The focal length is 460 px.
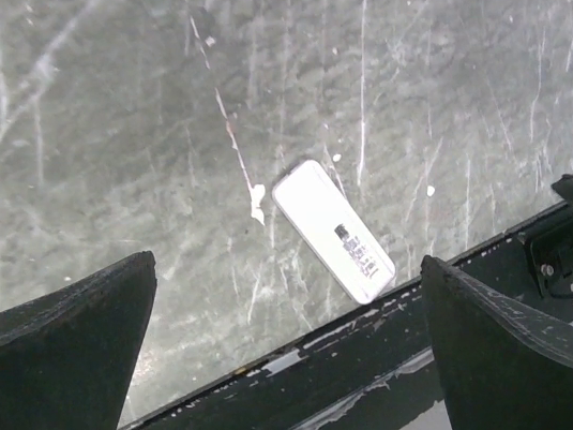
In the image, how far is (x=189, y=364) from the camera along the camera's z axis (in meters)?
0.364

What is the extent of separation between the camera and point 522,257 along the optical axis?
48.9cm

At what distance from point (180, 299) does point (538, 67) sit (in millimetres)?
451

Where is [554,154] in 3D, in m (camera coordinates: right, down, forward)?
(0.304, -0.068, 0.509)

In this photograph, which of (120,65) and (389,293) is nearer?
(120,65)

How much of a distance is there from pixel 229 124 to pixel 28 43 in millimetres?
150

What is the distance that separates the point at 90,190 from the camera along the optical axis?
1.106ft

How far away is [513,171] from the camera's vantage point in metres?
0.486

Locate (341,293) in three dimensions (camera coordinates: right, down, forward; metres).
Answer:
(0.049, 0.069, 0.412)

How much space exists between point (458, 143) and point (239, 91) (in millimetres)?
229

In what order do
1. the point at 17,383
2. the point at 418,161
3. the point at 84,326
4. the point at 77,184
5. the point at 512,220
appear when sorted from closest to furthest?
the point at 17,383, the point at 84,326, the point at 77,184, the point at 418,161, the point at 512,220

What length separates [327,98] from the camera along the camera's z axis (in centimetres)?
40.5

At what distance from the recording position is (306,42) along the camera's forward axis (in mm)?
398

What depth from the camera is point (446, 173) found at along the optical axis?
453 millimetres

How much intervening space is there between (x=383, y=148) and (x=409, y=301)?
147mm

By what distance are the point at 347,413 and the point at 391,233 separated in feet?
0.544

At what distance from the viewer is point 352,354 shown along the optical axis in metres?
0.416

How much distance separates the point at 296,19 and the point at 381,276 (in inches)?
9.18

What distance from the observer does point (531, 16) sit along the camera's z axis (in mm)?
497

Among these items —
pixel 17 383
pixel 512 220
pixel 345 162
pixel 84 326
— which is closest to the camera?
pixel 17 383

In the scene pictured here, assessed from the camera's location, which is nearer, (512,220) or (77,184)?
(77,184)

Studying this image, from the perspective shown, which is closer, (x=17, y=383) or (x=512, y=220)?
(x=17, y=383)

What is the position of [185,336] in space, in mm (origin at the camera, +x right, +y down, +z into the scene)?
(-78, 94, 363)
